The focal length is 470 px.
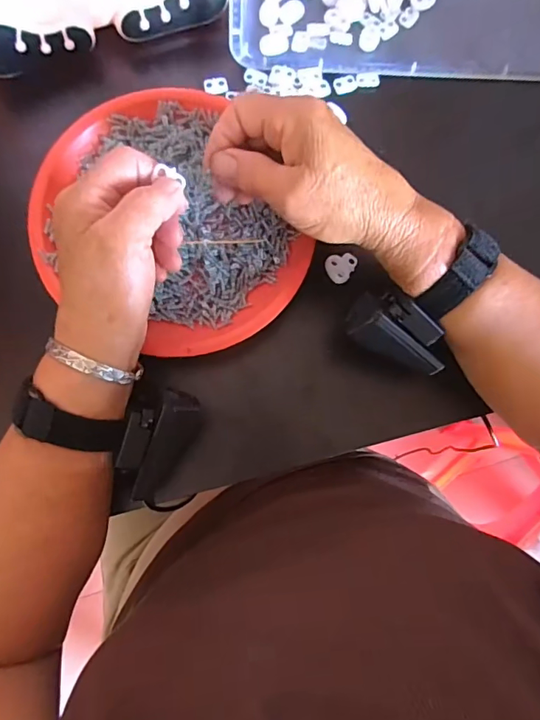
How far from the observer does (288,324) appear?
35.1cm

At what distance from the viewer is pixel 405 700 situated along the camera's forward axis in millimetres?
179

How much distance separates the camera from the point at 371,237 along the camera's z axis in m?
0.28

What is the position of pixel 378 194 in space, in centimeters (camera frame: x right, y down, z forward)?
(6.2, -9.4, 27.3)

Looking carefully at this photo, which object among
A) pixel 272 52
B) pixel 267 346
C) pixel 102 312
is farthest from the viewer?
pixel 272 52

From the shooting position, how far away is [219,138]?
292mm

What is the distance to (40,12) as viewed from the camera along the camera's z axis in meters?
0.34

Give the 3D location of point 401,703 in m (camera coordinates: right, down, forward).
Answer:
(0.052, 0.137, 0.179)

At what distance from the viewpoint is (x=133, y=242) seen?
0.24 metres

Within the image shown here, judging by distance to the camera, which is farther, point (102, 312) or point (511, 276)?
point (511, 276)

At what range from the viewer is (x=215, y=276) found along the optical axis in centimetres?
34.3

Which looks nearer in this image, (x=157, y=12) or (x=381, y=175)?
(x=381, y=175)

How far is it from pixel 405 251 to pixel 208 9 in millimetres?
264

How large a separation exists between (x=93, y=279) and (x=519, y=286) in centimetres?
24.5

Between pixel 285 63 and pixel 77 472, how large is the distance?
34.9cm

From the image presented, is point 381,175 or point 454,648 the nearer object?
point 454,648

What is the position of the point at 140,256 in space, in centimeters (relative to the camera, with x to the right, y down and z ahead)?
(-6.6, -5.2, 24.1)

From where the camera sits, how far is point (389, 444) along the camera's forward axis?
3.317 feet

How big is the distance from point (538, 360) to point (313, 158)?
0.18 m

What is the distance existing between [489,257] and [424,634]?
0.688ft

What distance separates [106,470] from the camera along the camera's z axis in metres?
0.28

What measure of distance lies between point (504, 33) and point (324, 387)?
34.3 centimetres

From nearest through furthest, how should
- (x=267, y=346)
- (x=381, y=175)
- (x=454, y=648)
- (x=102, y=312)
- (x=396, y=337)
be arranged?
(x=454, y=648) → (x=102, y=312) → (x=381, y=175) → (x=396, y=337) → (x=267, y=346)
